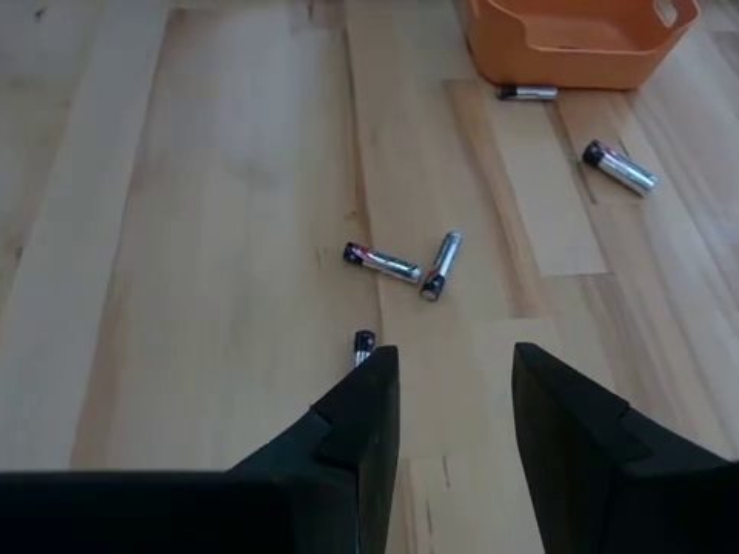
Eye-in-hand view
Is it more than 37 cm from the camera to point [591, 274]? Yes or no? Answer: no
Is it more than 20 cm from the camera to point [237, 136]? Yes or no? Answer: yes
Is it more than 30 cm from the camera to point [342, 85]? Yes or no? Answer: yes
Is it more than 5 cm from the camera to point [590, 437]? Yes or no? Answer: yes
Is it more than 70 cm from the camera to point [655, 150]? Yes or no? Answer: no
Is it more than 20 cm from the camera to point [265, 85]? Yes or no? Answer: yes
